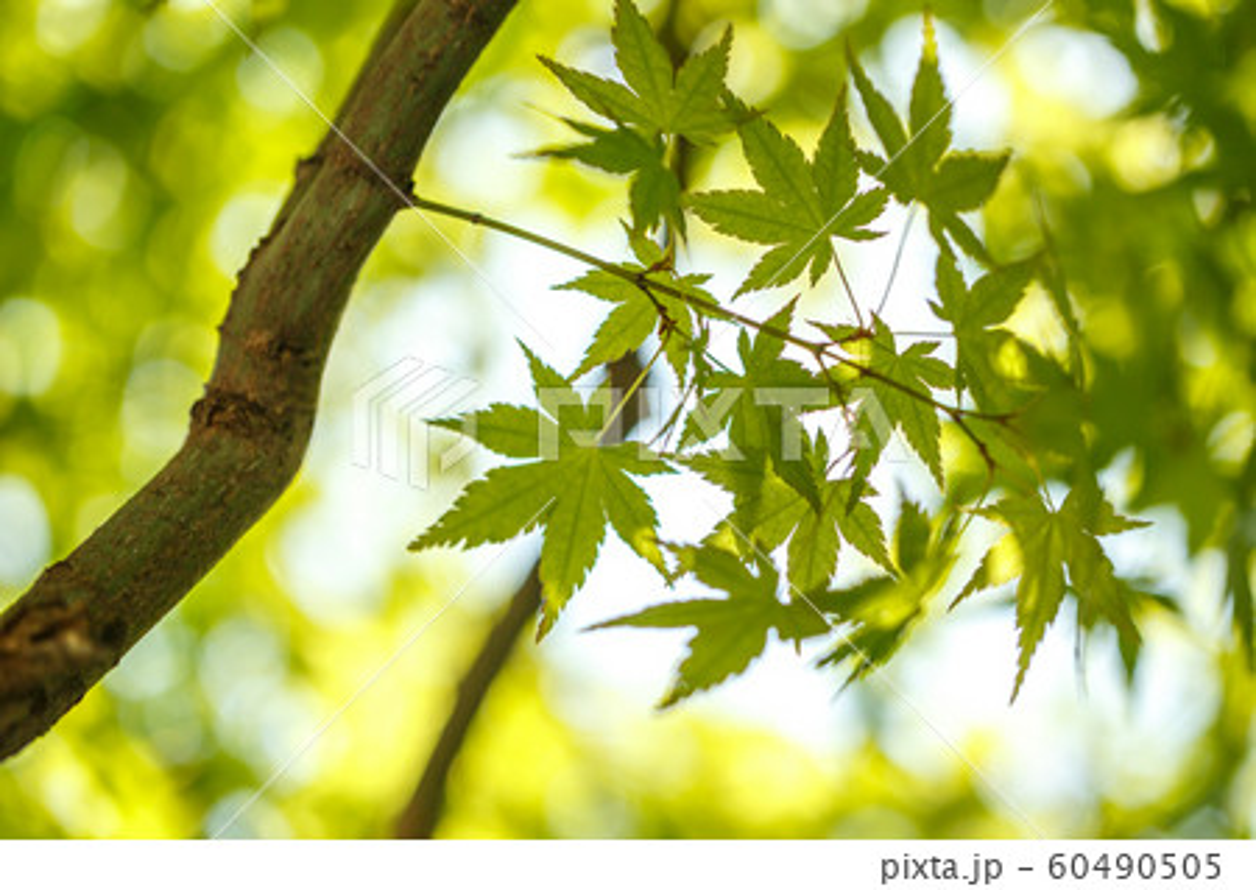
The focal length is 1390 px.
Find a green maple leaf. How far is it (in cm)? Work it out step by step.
Location: (554, 486)
Edges: (470, 417), (662, 570)
Size in pixels = sqrt((662 - 470)^2 + (570 - 417)^2) = 246 px
Physical size ≈ 6.0 cm
Depth = focal length * physical size / size in pixels = 1390 * 6.0 / 246 = 33.9 cm
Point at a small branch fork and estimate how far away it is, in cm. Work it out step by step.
Location: (721, 313)
Edges: (414, 196), (1006, 419)
Size in pixels = sqrt((1006 - 414)^2 + (419 - 196)^2) = 633 px
Physical size ≈ 15.0 cm
Depth = focal length * physical size / size in pixels = 1390 * 15.0 / 633 = 32.9 cm
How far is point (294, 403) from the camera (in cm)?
34.1
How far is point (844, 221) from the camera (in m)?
0.34
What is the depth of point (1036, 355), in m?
0.35
